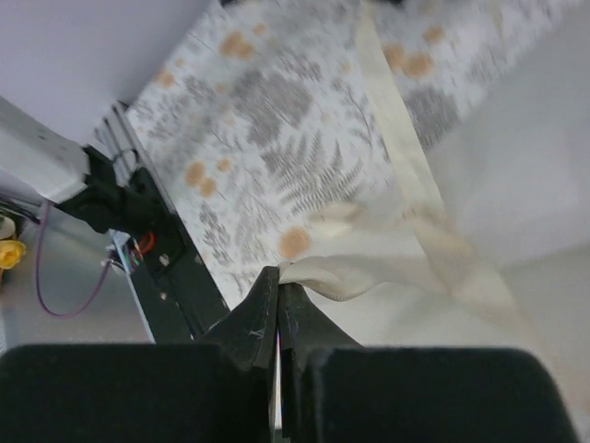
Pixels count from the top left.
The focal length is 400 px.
Roughly how far is point (346,160) from point (421,38) in the actual scene?
about 158 millimetres
If I'm looking through this camera, how far away is point (346,160)?
about 455 millimetres
I want to know how far point (43,23) is from point (444,245).
about 686 millimetres
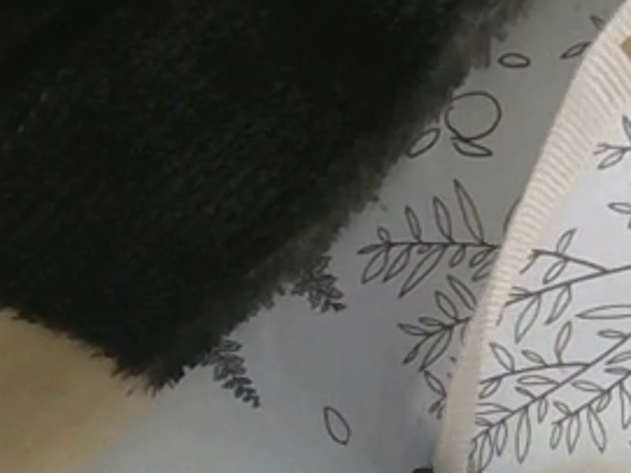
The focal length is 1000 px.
Roughly how far is point (71,411) from point (96,87) in the actual scene?
about 42 millimetres
If I'm looking through this camera, how far away is point (96,87)?
about 128 millimetres
I want to know how far point (599,45) is from point (196,199).
about 54 millimetres
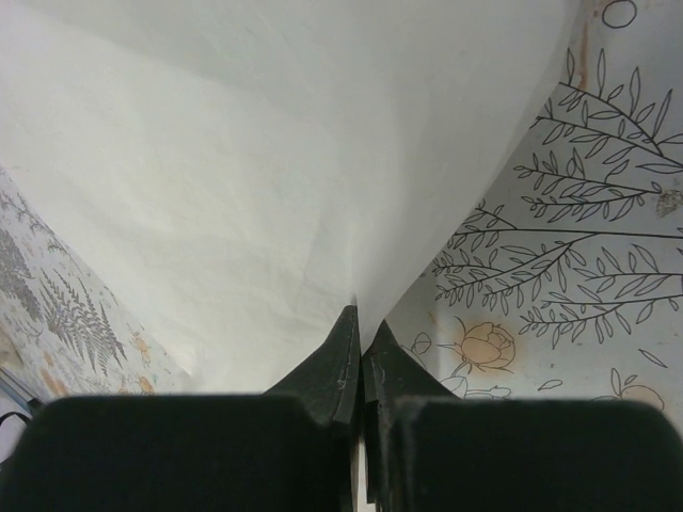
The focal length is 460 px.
Roughly how far is point (154,326) from point (489,260) in the actual scene?
about 222 millimetres
If I'm looking through this camera, how far away is point (360,145)?
about 142 millimetres
I want to know how far point (674,86) is from point (346,361).
about 89 millimetres
